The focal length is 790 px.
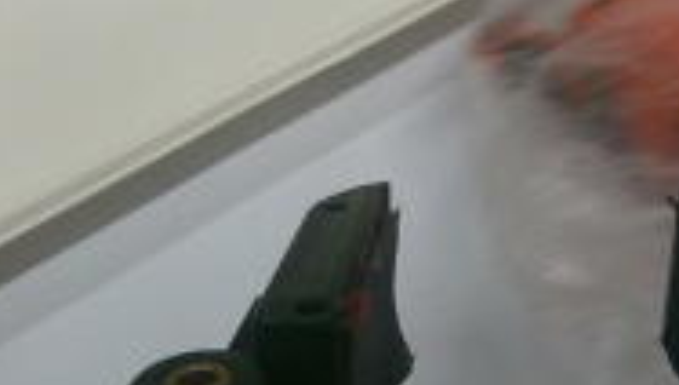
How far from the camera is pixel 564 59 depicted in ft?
0.717

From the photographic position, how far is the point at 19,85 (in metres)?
0.266

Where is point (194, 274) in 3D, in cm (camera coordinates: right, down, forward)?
(-3.7, 2.1, 21.3)

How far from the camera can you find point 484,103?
9.24 inches

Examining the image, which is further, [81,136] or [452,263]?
[81,136]

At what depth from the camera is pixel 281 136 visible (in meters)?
0.238

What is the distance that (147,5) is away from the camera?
11.21 inches

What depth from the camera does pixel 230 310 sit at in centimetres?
20.4

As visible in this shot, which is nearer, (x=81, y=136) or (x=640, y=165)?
(x=640, y=165)

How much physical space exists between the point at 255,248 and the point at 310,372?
14.0 centimetres

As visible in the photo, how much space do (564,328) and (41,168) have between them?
0.155 meters

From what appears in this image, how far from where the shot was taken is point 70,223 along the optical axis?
22.7 centimetres

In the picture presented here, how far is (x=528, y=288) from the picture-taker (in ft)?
0.639

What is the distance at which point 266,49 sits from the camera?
0.864 feet

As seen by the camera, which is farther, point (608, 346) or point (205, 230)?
point (205, 230)

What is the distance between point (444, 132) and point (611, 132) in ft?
0.160

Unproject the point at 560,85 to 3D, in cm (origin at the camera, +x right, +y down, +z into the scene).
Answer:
(6.3, -3.1, 21.9)

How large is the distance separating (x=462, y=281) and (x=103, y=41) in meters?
0.150

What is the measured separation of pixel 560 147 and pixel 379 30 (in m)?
0.061

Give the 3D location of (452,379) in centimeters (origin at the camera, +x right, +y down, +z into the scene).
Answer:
(2.7, 4.4, 18.3)

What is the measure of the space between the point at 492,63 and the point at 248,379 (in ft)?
0.591
